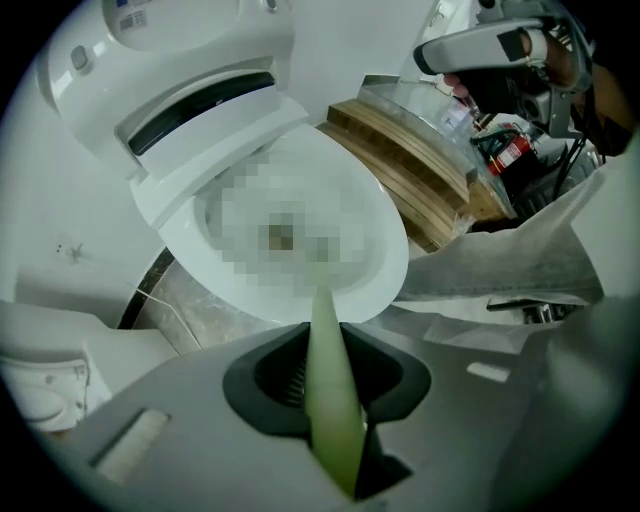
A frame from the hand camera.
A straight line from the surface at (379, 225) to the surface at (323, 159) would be 196 millimetres long.
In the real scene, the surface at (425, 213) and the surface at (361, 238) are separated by 603 millimetres, point to point.
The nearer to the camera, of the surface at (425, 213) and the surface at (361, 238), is the surface at (361, 238).
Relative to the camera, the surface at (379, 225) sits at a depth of 274 millimetres.
